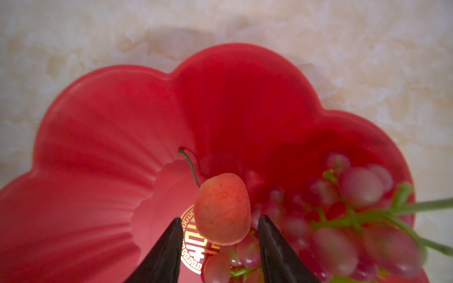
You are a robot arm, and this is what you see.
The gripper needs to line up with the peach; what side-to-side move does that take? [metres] right by 0.002 m
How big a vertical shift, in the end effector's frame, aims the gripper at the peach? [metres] up by 0.005 m
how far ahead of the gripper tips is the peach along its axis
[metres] approx. 0.007 m
